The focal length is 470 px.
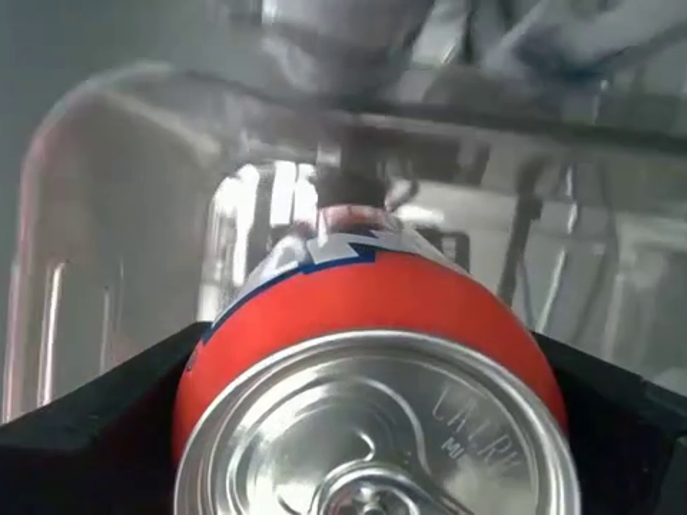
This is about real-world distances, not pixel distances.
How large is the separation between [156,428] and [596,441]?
69mm

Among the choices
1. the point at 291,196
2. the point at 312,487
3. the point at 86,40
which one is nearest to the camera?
the point at 312,487

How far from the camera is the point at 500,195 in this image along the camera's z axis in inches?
7.74

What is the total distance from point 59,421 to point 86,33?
8.38 inches

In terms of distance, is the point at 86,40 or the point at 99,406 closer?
the point at 99,406

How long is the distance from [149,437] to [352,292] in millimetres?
38

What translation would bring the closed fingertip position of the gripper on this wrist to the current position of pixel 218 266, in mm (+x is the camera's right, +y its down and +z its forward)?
(-57, -16, 79)

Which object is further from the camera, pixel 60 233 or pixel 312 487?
pixel 60 233

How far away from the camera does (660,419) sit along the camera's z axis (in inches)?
2.51

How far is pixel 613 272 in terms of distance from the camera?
0.204 metres

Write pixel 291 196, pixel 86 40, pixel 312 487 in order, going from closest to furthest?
pixel 312 487 → pixel 291 196 → pixel 86 40

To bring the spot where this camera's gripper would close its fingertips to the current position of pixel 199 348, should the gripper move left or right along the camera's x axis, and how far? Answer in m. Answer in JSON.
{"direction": "left", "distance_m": 0.028}

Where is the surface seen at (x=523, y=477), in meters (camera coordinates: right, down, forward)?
(0.024, 0.030, 0.063)

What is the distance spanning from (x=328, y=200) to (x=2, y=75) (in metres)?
0.171

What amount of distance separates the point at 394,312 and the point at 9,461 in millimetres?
46

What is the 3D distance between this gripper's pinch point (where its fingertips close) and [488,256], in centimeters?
11.0

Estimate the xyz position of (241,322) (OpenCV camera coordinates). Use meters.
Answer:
(-0.016, 0.010, 0.070)

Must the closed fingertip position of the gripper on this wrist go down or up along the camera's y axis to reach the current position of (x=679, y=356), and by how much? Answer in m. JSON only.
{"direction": "down", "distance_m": 0.023}

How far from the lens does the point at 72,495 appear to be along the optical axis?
5.1cm

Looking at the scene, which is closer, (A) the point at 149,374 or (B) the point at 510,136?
(A) the point at 149,374

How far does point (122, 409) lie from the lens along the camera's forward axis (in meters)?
0.063

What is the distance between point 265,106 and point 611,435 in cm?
15.4

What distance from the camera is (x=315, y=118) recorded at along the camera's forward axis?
18.0 cm

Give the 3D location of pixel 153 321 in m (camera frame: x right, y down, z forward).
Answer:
(-0.082, 0.027, 0.194)

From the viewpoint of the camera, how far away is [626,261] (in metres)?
0.203

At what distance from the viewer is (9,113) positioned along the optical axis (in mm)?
214

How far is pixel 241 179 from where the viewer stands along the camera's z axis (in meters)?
0.184
